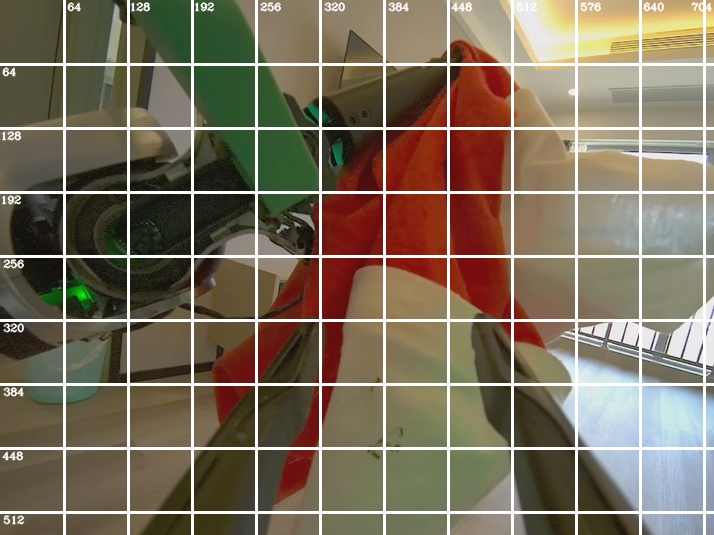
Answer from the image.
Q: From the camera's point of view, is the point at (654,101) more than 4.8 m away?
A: no
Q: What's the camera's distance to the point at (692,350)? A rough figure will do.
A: The camera is 2.8 m from the point at (692,350).
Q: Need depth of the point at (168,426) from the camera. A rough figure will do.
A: Somewhere near 1.2 m.
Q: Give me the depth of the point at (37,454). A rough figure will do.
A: It's roughly 1.0 m from the lens.
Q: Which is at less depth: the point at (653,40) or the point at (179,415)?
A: The point at (179,415), I think.
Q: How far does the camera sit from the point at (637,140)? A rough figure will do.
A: 3.0 m from the camera.
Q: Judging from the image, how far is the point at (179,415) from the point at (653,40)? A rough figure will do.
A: approx 3.5 m
